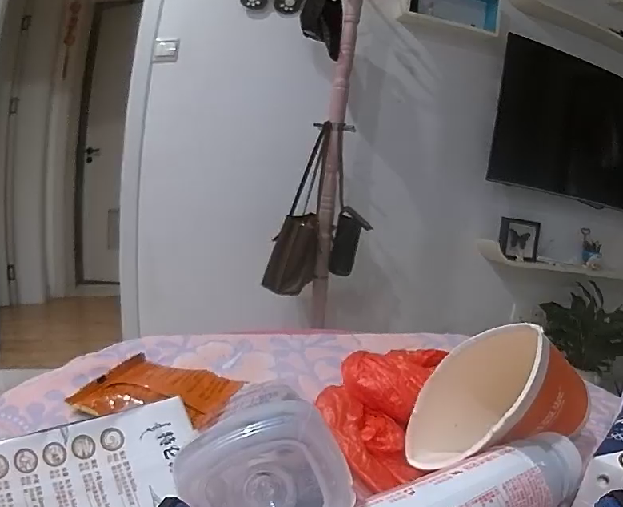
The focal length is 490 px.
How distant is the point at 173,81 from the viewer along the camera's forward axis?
5.316ft

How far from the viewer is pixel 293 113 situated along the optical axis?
1.686m

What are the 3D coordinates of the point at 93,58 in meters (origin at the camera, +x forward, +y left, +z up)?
(2.972, 1.510, 1.389)

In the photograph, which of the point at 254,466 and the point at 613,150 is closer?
the point at 254,466

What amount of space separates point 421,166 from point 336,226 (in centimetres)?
47.9

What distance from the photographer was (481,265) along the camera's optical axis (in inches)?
75.79

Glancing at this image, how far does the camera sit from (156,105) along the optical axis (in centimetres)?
162.9

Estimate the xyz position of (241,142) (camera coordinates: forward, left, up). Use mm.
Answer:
(1687, 247, 389)

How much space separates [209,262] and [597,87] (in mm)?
1729

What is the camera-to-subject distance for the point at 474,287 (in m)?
1.938

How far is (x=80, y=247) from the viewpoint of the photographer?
3.187 m

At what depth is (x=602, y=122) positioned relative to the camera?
1.819 meters

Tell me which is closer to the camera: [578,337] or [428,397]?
[428,397]

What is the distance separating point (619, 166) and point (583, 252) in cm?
44.3

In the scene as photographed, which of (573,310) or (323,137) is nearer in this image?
(323,137)

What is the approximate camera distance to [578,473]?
0.683 feet

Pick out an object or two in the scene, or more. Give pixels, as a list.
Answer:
- clear plastic container [265,491]

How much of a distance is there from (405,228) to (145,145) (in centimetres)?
100.2
